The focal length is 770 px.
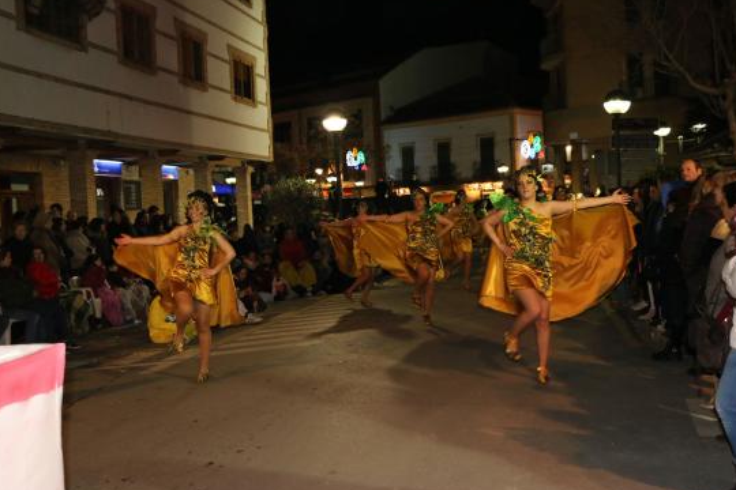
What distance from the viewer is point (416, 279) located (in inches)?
465

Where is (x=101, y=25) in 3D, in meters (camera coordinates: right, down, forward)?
(-5.49, -4.54, 15.94)

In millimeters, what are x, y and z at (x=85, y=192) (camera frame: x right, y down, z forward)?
(-5984, -1111, 16407)

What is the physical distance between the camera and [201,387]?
792 centimetres

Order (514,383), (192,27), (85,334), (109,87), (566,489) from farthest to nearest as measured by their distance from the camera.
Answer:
1. (192,27)
2. (109,87)
3. (85,334)
4. (514,383)
5. (566,489)

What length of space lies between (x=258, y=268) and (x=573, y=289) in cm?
778

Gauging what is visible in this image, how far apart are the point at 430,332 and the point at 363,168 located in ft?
125

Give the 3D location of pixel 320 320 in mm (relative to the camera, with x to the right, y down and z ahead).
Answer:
(-749, 1205, 12339)

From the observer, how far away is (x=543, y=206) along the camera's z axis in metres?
7.93

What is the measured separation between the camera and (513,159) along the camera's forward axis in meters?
47.5

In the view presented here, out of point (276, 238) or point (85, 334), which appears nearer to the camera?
point (85, 334)

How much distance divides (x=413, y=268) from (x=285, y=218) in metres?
14.4

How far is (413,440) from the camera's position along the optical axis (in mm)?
5812

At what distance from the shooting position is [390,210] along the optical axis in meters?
20.4

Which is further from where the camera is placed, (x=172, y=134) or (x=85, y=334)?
(x=172, y=134)

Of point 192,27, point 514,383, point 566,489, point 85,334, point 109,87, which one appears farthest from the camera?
point 192,27

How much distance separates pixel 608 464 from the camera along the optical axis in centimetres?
518

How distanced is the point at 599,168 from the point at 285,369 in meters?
30.3

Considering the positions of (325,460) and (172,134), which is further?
(172,134)

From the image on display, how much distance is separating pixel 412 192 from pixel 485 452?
710cm

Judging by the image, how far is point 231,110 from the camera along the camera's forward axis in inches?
869

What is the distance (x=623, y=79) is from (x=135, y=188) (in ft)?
84.4

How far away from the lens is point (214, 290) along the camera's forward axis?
8395 millimetres
